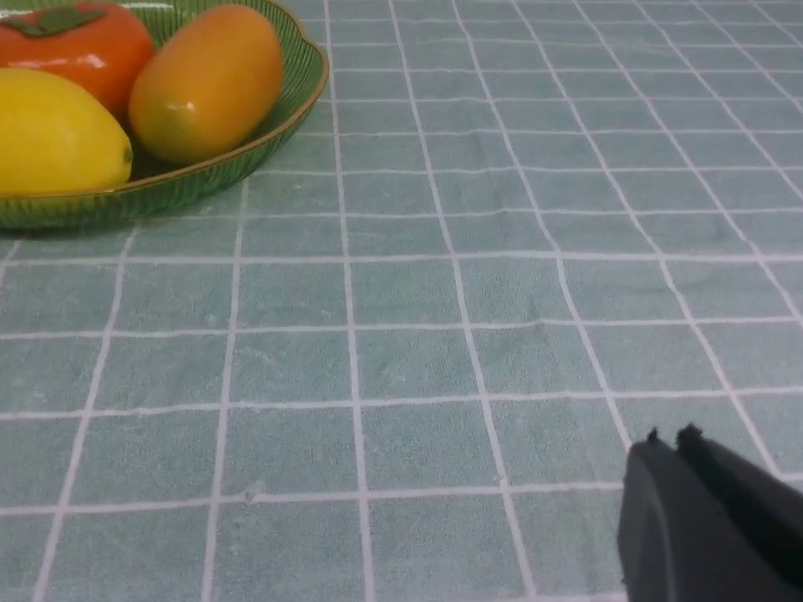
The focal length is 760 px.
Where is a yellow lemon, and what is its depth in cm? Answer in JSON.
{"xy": [17, 135], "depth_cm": 31.8}
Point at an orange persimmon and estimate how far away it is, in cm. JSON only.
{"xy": [84, 40], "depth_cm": 37.5}
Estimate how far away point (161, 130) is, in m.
0.36
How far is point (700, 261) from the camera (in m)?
0.35
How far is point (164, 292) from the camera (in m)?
0.32
